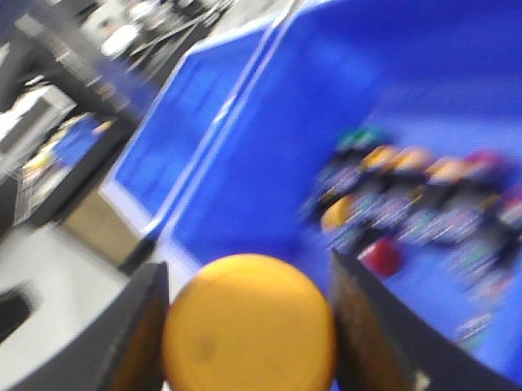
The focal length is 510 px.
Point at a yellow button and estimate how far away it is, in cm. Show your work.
Location: (250, 348)
Endpoints: (164, 336), (335, 336)
Size in pixels = 335 - 164 = 171 px
Actual size ~ 3.5 cm
Distance from the camera = focal length * actual size / size in pixels = 510 * 3.5 / 171 = 10.4 cm
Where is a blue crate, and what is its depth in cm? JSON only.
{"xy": [441, 46], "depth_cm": 49.4}
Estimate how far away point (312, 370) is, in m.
0.10
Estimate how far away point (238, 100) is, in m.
0.63
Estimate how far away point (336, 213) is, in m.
0.55
